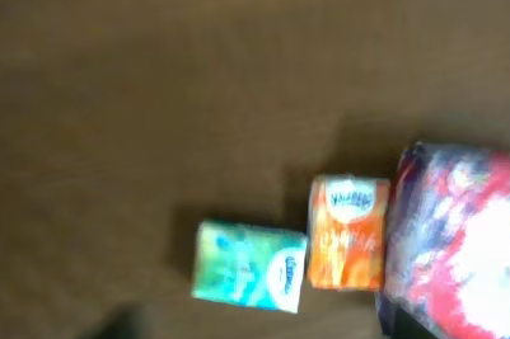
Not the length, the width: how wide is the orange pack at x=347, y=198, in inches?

1.9 inches

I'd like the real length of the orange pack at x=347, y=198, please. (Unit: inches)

3.1 inches

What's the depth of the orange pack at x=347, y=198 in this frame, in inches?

11.1 inches

